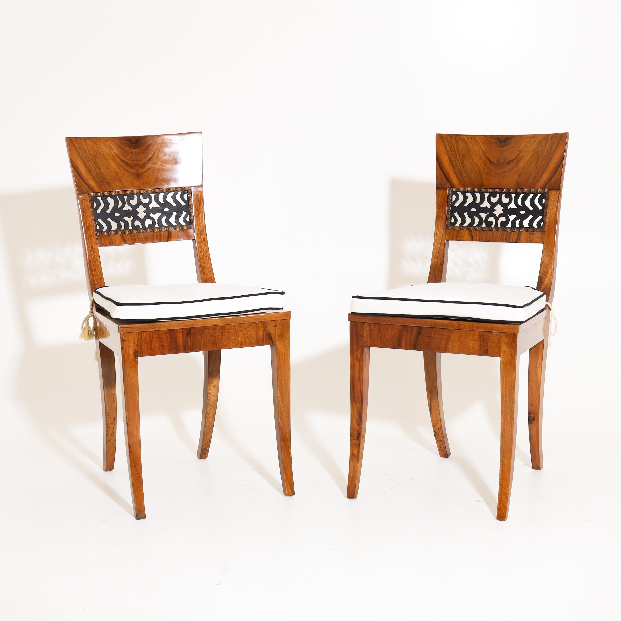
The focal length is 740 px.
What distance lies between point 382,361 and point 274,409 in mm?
927

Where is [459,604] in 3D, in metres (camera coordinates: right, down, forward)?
(0.27, 0.54, 1.36)

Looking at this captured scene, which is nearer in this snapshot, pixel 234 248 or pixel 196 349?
pixel 196 349

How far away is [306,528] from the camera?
1.70 metres

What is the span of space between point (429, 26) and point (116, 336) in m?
1.57

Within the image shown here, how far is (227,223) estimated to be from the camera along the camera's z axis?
2652 mm

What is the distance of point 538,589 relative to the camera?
1.41 metres

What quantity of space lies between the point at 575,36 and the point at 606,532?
1.63 metres

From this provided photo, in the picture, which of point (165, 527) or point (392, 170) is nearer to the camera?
point (165, 527)

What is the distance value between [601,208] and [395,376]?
909mm

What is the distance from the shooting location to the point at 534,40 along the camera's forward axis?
2482 mm

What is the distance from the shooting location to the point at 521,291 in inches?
71.1

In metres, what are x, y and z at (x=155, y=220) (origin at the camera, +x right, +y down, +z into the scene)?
(-0.43, -0.25, 2.07)

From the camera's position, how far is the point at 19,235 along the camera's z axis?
8.39 ft

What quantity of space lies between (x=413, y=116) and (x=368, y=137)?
170 mm

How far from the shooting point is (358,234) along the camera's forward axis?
8.71 feet

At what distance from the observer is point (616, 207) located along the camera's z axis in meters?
2.47

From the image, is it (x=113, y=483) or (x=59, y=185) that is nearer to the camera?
(x=113, y=483)

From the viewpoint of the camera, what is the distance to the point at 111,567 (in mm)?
1524

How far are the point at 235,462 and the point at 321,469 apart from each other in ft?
0.86

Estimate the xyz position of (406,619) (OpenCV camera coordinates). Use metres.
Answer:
(0.17, 0.55, 1.32)
